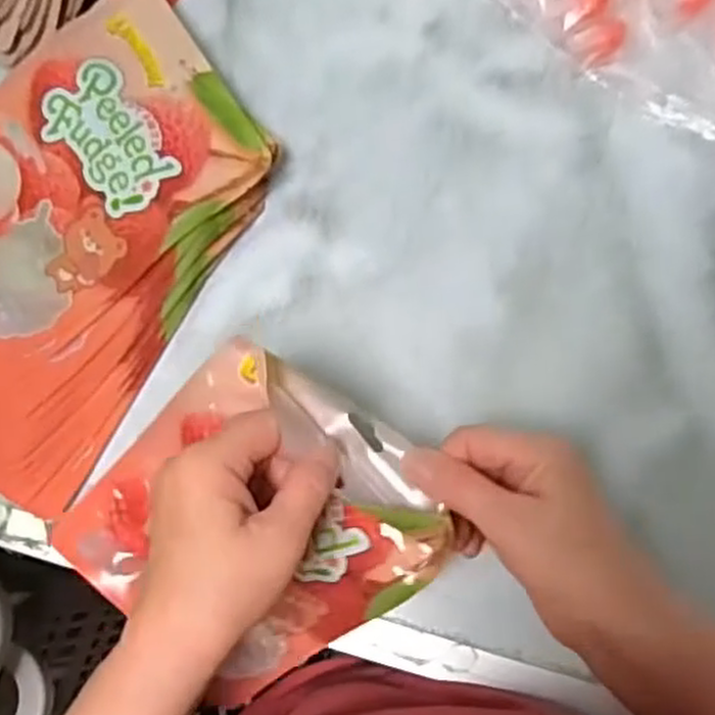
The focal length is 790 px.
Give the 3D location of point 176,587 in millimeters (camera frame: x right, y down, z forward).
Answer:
(-75, 95, 312)

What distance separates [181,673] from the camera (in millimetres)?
307

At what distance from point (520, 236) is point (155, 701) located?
13.30 inches

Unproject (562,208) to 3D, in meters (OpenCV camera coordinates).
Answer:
(0.122, -0.086, 0.498)

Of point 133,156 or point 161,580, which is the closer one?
point 161,580

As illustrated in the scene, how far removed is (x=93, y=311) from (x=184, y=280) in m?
0.06

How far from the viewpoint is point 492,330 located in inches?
19.09

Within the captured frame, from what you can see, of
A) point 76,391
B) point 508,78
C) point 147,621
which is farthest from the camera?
point 508,78

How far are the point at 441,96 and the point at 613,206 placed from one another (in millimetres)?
127

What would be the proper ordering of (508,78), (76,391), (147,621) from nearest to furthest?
(147,621) < (76,391) < (508,78)

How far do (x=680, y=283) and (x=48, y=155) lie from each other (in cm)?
39.0

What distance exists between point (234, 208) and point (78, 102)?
0.382 ft

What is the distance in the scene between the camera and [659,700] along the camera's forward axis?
0.33 metres

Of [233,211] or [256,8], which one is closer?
[233,211]

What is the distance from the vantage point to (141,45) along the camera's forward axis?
0.51 meters

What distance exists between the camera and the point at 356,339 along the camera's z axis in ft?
1.59

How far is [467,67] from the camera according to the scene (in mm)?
529

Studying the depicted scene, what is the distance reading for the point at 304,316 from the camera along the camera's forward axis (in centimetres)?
49.0

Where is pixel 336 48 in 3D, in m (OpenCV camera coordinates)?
(-0.014, -0.191, 0.536)

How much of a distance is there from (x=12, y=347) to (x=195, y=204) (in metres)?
0.14

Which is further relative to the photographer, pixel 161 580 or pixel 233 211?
pixel 233 211

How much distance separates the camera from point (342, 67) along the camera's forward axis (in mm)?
533

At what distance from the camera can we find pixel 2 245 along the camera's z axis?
50.1 centimetres
